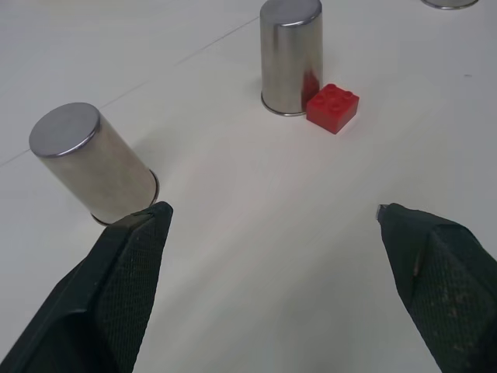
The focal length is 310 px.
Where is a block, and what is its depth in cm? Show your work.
Pixel: (332, 106)
Endpoints: (312, 97), (351, 117)
Apparent size = √((351 − 312)² + (117 − 97)²) = 44 px
Actual size ≈ 3.6 cm
Distance = focal length × actual size ÷ apparent size = 310 × 3.6 ÷ 44 = 25.4 cm
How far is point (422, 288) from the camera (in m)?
0.075
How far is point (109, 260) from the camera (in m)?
0.063
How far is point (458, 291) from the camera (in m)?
0.063
